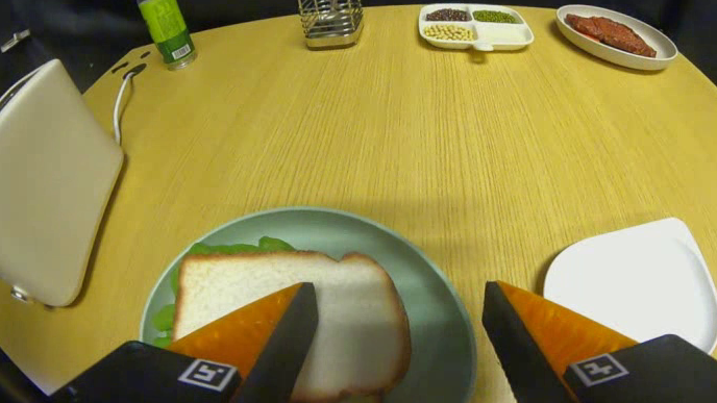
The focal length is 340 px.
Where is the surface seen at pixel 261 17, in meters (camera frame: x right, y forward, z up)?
(-0.222, 0.601, 0.432)

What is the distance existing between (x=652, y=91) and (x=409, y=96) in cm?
31.9

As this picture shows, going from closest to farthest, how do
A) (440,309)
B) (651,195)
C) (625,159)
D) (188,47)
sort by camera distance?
(440,309), (651,195), (625,159), (188,47)

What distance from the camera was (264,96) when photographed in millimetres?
389

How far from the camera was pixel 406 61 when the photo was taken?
0.391m

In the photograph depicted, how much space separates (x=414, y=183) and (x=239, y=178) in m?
0.160

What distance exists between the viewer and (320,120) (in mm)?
342

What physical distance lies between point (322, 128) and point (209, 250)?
0.181 m

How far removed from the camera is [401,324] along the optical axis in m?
0.159

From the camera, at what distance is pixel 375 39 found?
0.444 metres

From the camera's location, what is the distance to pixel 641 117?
26.8cm

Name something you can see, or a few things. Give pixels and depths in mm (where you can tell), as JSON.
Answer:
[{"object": "light wood desk", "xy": [456, 125], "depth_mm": 308}, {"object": "divided dish", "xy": [478, 29], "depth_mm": 387}, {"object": "toaster", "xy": [34, 186]}, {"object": "oval dish", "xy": [642, 61], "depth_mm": 290}, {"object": "white tray", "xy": [644, 280], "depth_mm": 172}, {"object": "wire utensil holder", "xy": [329, 17]}]

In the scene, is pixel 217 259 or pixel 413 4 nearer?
pixel 217 259

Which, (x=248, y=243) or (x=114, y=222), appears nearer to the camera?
(x=248, y=243)

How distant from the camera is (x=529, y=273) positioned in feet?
0.680

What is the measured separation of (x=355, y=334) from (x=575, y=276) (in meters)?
0.146

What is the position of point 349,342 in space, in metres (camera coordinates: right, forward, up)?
(-0.006, 0.154, -0.079)

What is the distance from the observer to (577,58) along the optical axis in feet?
1.141
